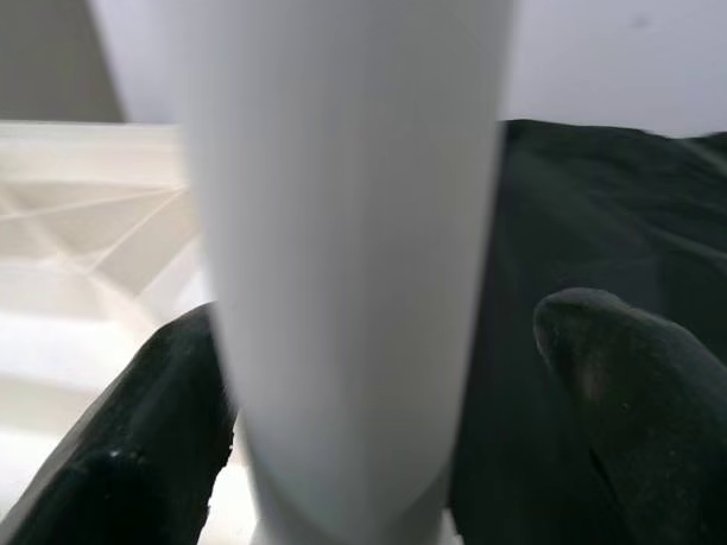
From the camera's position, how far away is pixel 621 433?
7.2 cm

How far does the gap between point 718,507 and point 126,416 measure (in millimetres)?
73

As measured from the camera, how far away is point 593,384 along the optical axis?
0.247ft

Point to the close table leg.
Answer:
[349, 248]

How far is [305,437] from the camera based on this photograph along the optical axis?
0.063 meters

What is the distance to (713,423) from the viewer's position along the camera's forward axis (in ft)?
0.202

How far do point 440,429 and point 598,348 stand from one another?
2.8 centimetres

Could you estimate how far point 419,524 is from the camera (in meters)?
0.078

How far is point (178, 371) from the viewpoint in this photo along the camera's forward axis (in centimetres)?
6.7

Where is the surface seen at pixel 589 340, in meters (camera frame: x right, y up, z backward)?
(0.036, -0.011, -0.077)

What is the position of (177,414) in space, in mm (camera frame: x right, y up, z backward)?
(-25, -19, -66)

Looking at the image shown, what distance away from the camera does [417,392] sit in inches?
2.71

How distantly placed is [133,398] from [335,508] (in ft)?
0.104

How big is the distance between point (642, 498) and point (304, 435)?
0.154 feet

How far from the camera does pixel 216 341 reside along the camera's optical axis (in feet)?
0.216
